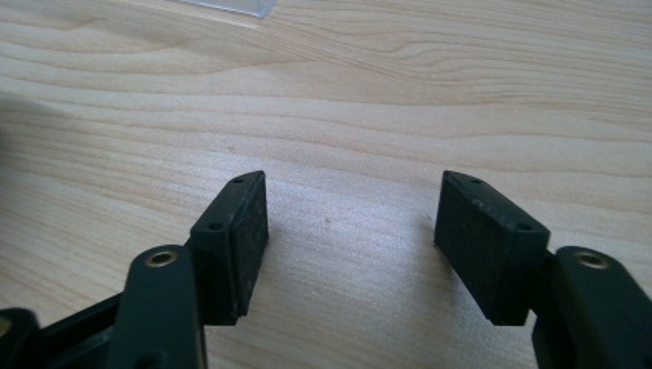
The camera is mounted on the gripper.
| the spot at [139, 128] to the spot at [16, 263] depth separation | 26 mm |
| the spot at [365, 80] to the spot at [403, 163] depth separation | 20 mm |
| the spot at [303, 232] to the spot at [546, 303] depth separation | 46 mm |
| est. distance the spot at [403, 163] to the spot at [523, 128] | 52 mm |
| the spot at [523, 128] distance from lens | 131 mm |
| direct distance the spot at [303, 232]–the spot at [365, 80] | 73 mm |
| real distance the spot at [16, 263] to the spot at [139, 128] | 59 mm |
